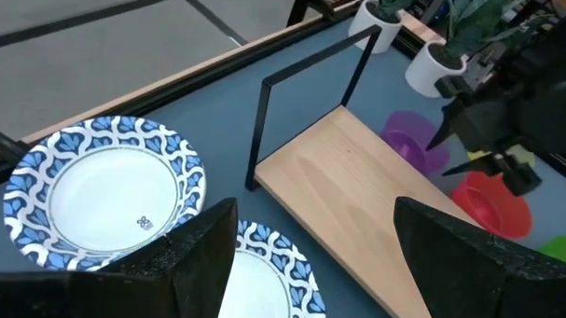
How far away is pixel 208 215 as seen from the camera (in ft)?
0.291

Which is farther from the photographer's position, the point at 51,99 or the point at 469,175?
the point at 51,99

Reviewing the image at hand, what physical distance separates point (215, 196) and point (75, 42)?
1680 mm

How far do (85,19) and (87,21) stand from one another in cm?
2.5

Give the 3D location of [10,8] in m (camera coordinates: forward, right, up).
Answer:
(1.591, -1.414, 0.780)

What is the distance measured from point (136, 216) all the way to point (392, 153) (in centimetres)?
36.2

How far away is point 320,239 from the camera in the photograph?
351 millimetres

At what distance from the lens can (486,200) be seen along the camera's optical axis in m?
0.498

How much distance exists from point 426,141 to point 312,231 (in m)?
0.328

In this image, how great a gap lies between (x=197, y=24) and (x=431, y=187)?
1.887m

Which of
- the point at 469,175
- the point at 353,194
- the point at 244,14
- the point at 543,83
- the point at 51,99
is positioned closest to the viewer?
the point at 543,83

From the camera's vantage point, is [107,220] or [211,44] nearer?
[107,220]

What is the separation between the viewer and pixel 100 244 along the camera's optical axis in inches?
12.94

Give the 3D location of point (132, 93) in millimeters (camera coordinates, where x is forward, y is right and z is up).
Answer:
(439, -217, 94)

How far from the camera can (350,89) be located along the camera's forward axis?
1.494 ft

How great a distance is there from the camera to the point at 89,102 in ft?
4.603

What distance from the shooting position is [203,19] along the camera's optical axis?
196.3 cm

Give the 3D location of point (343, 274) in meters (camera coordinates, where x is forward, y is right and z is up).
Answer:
(0.379, 0.077, -0.146)

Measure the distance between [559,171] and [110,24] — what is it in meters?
2.066

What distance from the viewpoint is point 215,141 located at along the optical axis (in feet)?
1.451

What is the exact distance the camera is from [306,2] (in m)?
0.668

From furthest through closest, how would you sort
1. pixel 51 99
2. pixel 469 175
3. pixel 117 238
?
1. pixel 51 99
2. pixel 469 175
3. pixel 117 238

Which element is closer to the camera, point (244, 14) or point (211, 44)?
point (211, 44)
